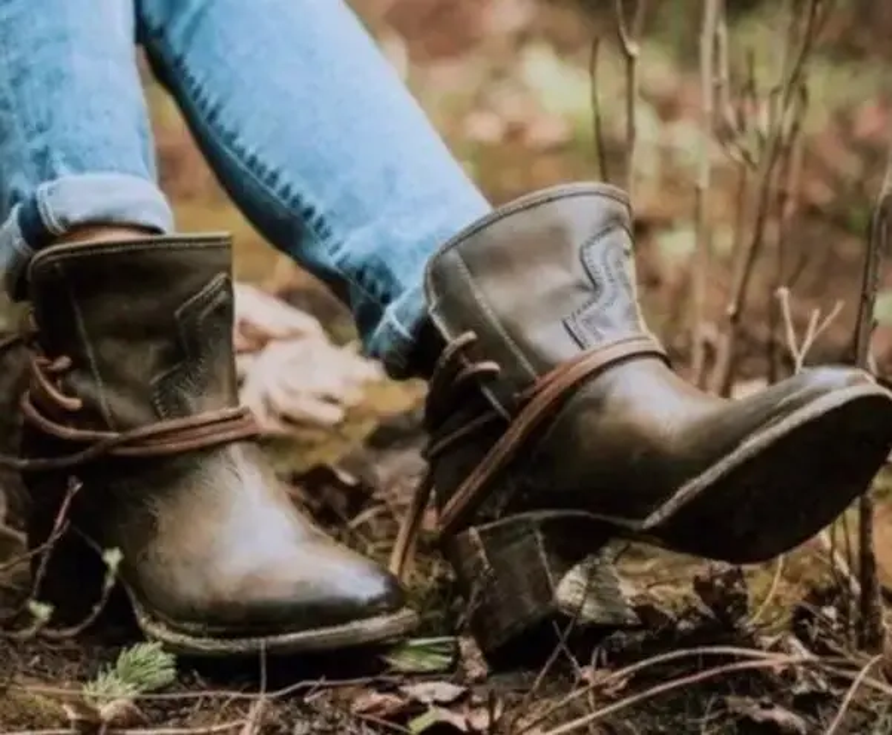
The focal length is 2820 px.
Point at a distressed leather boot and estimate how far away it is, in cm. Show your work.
Location: (174, 462)
Edges: (49, 248), (284, 652)
Span in the image = √((284 − 49)² + (652 − 248)²) = 467 px
Physical span ≈ 26.9 cm
Distance = focal length × physical span ÷ span in the image = 2820 × 26.9 ÷ 467 = 162.4 cm
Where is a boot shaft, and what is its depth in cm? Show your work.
Location: (539, 282)
Edges: (447, 339), (628, 220)
Span in the image = √((628 − 447)² + (339 − 220)²) = 217 px
Physical span ≈ 12.4 cm
Distance = focal length × physical span ÷ span in the image = 2820 × 12.4 ÷ 217 = 161.1 cm
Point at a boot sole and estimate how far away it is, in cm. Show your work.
Location: (88, 581)
Edges: (43, 581), (405, 634)
Span in the image = √((405 − 43)² + (634 − 581)²) = 366 px
Physical span ≈ 20.8 cm
Distance = focal length × physical span ÷ span in the image = 2820 × 20.8 ÷ 366 = 160.3 cm
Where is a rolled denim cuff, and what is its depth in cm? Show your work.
Location: (399, 334)
Edges: (391, 376), (411, 288)
Span in the image = √((411 − 391)² + (376 − 288)²) = 90 px
Physical span ≈ 5.3 cm
Distance = focal length × physical span ÷ span in the image = 2820 × 5.3 ÷ 90 = 166.1 cm
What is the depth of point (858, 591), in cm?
168.1
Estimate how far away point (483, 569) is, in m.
1.618
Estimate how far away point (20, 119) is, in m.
1.666
